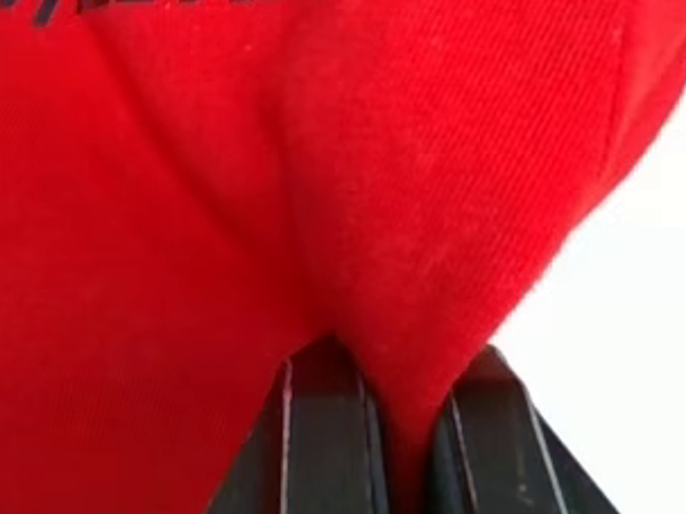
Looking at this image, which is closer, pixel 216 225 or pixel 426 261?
pixel 426 261

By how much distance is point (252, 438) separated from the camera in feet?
0.228

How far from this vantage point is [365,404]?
0.231ft

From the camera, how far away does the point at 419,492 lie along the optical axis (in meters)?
0.072

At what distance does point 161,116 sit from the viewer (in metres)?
0.107

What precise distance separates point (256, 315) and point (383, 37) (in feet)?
0.116

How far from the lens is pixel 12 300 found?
10.6 centimetres

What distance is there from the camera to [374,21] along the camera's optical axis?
0.285 feet

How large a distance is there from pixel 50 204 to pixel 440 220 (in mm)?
56

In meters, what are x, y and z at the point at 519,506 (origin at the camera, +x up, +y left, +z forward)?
(-0.018, -0.013, 0.065)

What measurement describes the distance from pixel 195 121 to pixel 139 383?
32mm

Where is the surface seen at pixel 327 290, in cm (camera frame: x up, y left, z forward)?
(-0.3, 0.1, 8.2)

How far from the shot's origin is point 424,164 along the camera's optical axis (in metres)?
0.078

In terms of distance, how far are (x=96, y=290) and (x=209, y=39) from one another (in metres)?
0.033

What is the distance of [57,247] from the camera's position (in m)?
0.108

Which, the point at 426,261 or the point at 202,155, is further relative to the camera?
the point at 202,155

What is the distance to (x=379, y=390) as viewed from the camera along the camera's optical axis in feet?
0.239

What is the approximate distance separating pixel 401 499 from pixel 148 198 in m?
0.054

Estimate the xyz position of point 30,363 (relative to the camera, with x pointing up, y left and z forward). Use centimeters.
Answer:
(-1.3, 3.7, 10.5)
